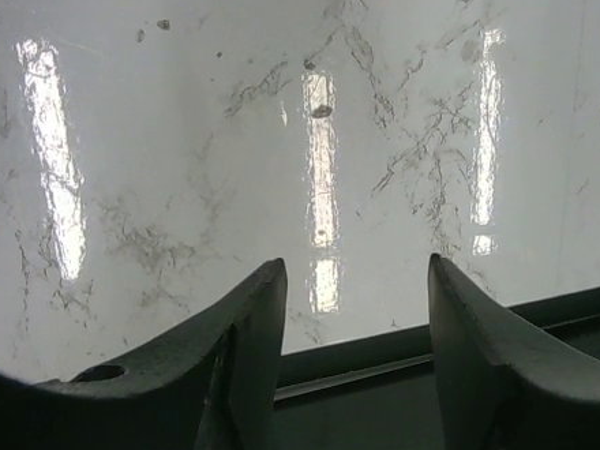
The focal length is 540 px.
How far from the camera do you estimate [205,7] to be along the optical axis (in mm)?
250

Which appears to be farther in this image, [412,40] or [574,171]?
[574,171]

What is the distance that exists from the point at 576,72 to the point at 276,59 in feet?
0.62

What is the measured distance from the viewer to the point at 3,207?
0.26 meters

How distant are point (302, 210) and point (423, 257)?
84mm

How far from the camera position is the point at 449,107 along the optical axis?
29.7 cm

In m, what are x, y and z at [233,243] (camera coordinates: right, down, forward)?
(-0.034, 0.010, 0.289)

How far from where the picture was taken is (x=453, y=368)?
0.11 meters

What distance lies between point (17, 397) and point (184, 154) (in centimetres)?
23.3

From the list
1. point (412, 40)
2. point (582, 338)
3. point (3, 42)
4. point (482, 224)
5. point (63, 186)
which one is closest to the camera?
point (3, 42)

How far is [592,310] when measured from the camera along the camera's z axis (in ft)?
1.25

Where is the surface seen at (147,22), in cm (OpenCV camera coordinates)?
(-6.8, -9.2, 24.6)

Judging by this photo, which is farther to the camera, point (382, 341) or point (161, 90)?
point (382, 341)

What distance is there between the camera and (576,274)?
36.2 centimetres

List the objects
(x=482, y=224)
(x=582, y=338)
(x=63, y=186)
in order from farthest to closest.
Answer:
(x=582, y=338)
(x=482, y=224)
(x=63, y=186)

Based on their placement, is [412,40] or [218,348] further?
[412,40]

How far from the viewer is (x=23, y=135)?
0.25 metres

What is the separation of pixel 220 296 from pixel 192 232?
0.04m

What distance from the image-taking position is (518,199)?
0.33 meters

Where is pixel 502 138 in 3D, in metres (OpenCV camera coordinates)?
(0.123, -0.053, 0.312)

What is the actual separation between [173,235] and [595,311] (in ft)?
1.01

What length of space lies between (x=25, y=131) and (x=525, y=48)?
0.871 feet

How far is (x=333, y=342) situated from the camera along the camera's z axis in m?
0.32
